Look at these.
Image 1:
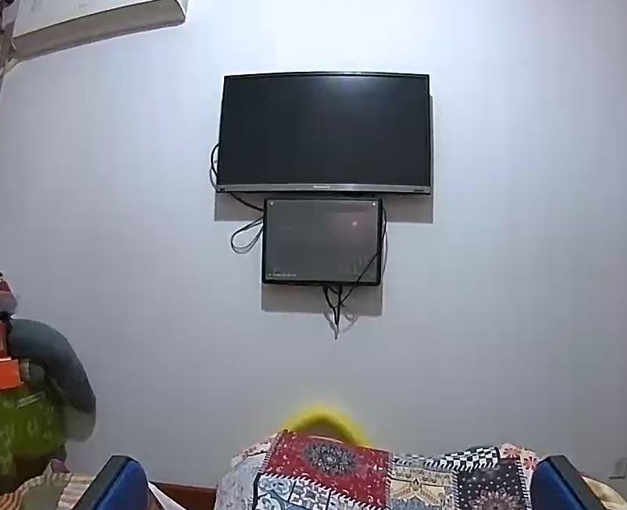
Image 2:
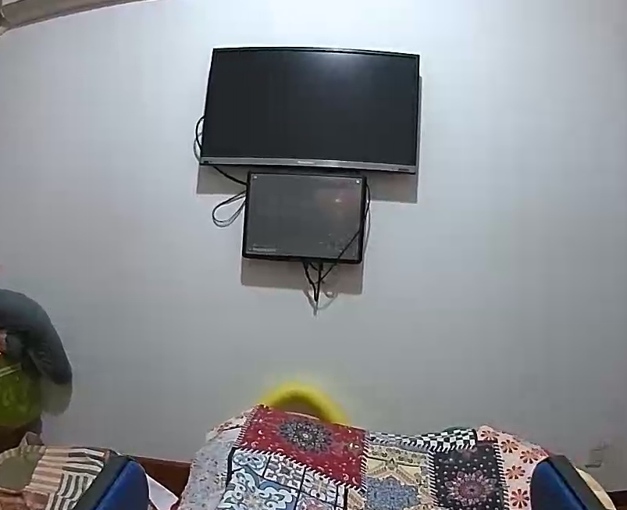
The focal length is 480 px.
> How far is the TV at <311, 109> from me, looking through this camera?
~1.58 m
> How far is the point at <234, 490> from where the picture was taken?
~0.67 m
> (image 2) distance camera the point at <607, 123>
~1.60 m
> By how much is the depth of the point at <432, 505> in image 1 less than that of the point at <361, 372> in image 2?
0.82 m
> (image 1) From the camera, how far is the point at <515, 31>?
~1.65 m
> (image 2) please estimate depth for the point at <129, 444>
~1.65 m
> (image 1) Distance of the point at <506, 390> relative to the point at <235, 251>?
~1.09 m
